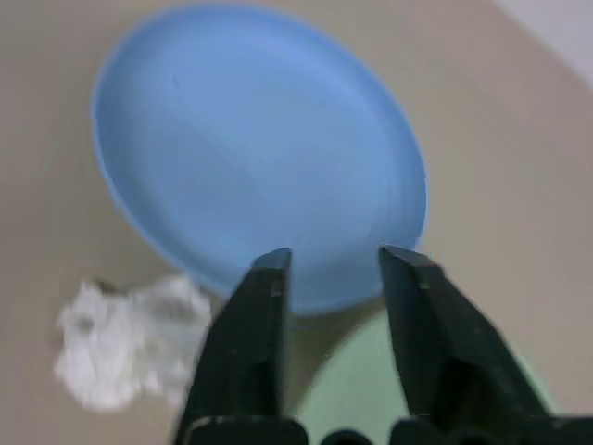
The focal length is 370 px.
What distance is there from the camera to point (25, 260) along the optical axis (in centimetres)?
15.5

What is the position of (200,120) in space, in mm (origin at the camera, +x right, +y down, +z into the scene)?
(-54, -60, 214)

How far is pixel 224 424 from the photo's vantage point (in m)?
0.050

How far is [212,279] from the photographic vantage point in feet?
0.570

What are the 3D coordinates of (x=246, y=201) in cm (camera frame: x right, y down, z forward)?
(-2.6, -1.2, 20.6)

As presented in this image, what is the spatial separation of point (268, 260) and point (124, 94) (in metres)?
0.157

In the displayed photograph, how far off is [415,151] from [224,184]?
155mm

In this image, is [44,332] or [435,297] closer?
[435,297]

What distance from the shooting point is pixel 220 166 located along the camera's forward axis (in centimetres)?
20.8

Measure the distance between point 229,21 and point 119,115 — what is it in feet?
0.333

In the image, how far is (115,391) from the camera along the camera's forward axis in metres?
0.149

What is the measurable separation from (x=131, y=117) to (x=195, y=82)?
0.048m

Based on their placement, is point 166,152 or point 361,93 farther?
point 361,93

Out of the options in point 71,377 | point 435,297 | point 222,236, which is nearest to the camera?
point 435,297

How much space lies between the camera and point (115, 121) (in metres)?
0.187

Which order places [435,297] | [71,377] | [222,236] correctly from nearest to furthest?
[435,297] < [71,377] < [222,236]

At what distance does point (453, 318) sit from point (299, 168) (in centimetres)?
17.7

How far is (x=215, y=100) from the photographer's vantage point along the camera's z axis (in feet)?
0.735

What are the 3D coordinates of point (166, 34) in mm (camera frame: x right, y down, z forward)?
(-76, -112, 217)

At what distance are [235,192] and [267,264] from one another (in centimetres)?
12.6

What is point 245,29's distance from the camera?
24.2 cm

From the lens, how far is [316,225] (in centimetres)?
22.0
